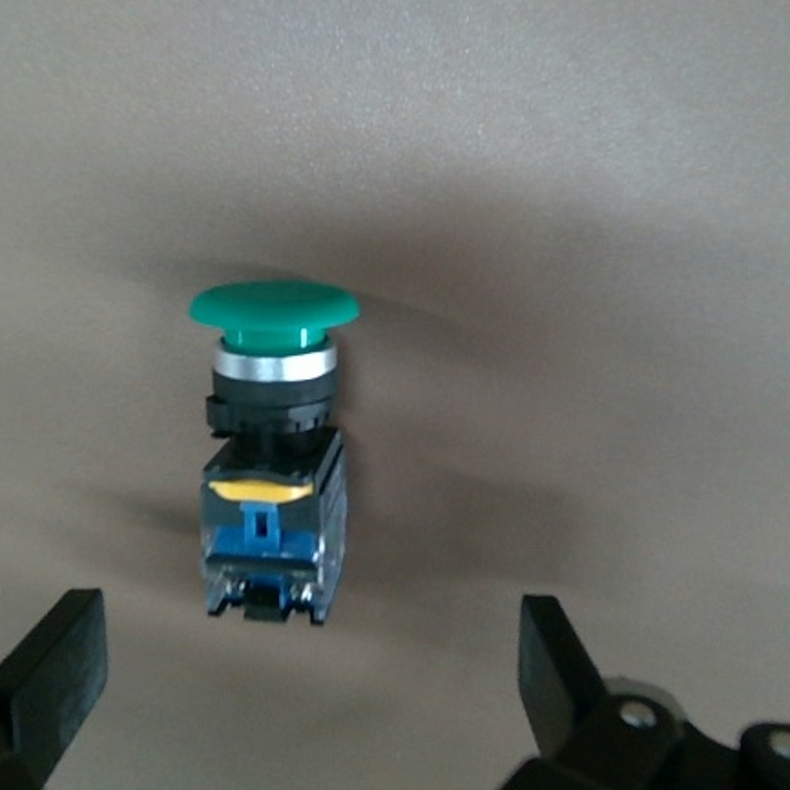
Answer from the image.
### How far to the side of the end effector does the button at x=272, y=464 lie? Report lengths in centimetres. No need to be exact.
left: 1

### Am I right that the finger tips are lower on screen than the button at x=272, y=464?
yes

